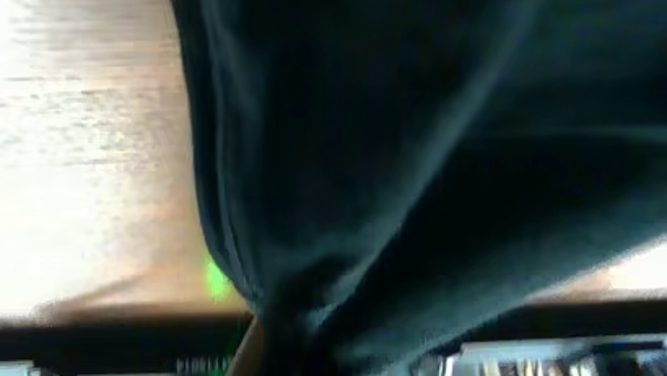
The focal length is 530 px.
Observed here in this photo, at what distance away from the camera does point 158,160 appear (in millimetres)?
149

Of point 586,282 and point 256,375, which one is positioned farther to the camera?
point 586,282

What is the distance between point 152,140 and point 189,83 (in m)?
0.030

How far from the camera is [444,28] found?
10.9 cm

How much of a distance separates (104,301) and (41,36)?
0.627ft

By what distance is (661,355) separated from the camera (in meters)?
0.343

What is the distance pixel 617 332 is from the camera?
1.063 feet

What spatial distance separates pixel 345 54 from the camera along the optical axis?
11.3cm

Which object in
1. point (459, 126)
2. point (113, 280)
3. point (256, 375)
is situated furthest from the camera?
point (113, 280)

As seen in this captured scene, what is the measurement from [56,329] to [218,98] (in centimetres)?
24.6

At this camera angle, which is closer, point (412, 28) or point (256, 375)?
point (256, 375)

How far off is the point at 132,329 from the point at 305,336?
0.254 metres

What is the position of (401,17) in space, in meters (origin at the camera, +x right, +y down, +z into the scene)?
(0.013, -0.034, 0.106)

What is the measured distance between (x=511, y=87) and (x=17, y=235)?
6.87 inches

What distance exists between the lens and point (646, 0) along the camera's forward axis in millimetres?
109

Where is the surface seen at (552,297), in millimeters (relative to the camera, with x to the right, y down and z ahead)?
(122, 61, 311)

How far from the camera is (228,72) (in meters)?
0.114

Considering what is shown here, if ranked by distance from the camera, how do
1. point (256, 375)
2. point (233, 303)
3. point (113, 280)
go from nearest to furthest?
point (256, 375), point (113, 280), point (233, 303)

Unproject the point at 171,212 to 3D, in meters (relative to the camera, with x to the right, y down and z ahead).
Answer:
(-0.056, 0.008, 0.180)

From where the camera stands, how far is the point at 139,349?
29.5 centimetres

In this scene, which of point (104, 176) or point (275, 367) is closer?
point (275, 367)

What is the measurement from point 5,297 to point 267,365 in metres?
0.233

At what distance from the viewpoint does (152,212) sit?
0.586 feet
